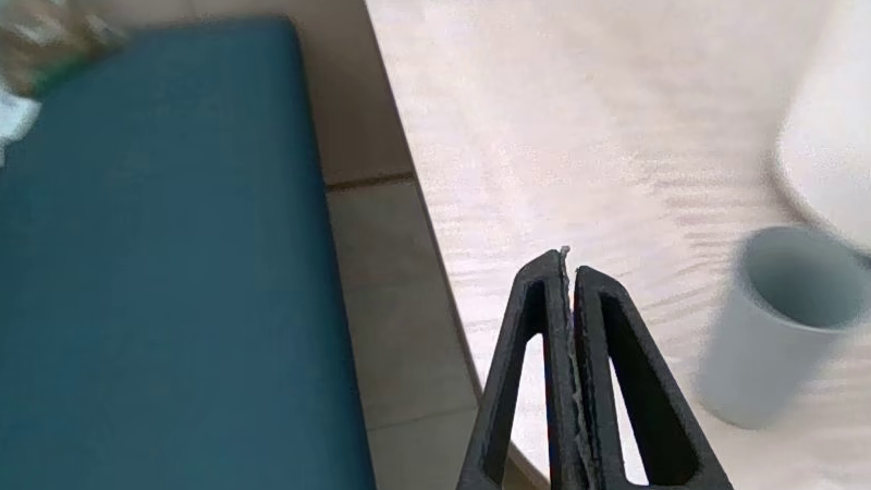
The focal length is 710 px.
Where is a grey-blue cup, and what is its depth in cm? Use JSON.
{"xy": [805, 286], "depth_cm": 41.5}
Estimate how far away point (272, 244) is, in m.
0.920
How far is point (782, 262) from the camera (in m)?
0.416
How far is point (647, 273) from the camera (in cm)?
53.9
